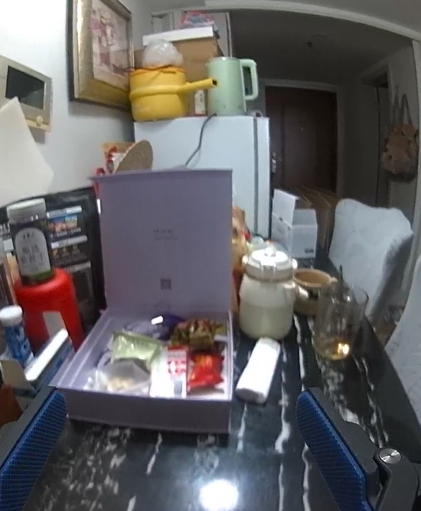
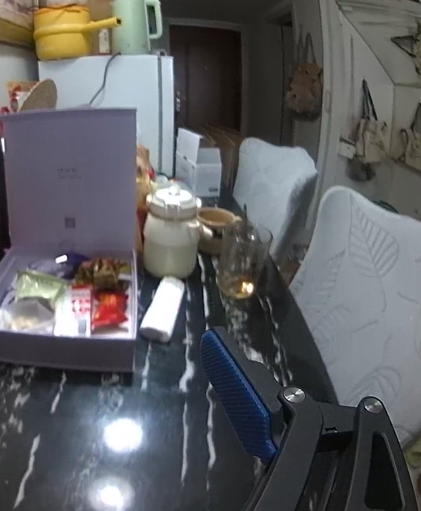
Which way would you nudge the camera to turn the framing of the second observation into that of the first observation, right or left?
left
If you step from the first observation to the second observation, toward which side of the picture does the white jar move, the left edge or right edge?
left edge
